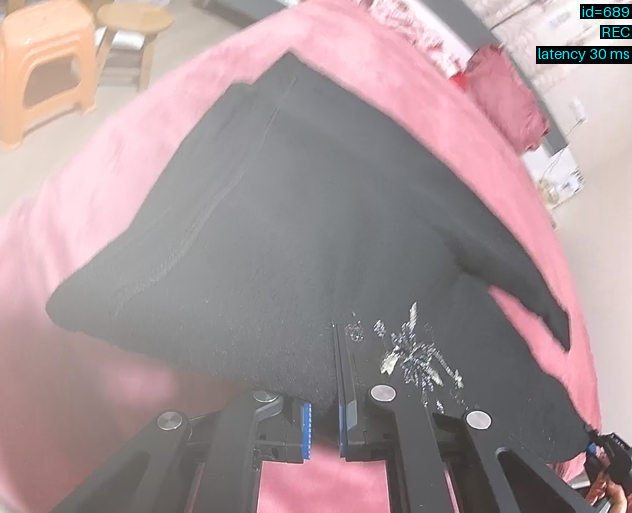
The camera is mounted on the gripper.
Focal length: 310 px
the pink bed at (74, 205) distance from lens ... 13.7 cm
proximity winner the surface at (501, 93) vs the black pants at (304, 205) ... the black pants at (304, 205)
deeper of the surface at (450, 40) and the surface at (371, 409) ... the surface at (450, 40)
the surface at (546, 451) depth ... 25.8 cm
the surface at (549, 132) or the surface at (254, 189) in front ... the surface at (254, 189)
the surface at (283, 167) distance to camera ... 19.4 cm
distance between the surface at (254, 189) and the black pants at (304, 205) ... 3.3 cm
